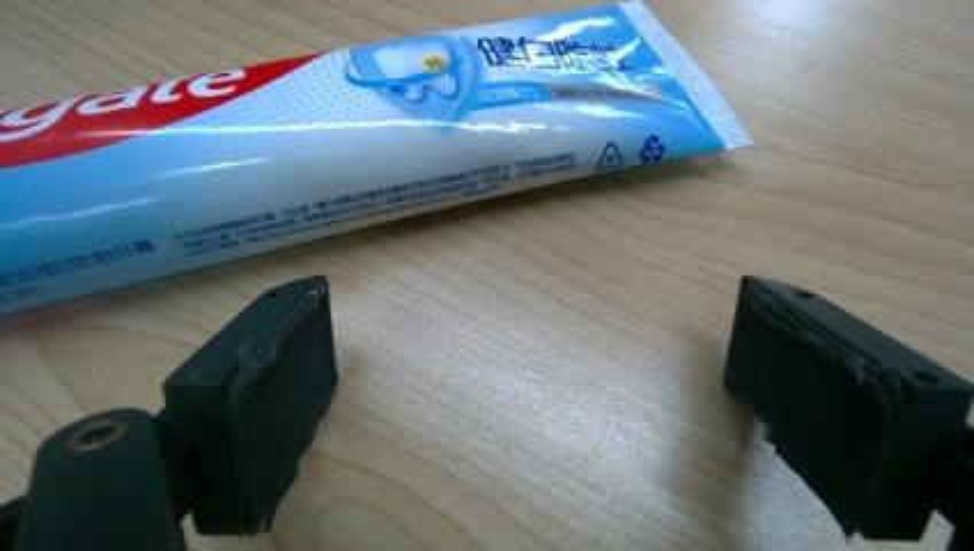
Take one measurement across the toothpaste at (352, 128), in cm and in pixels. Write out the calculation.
Real size ≈ 3.8 cm
Edge pixels: (335, 52), (373, 223)
Apparent size = √((373 − 335)² + (223 − 52)²) = 175 px
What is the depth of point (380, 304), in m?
0.11
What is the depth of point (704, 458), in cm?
9.6
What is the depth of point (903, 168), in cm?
12.9
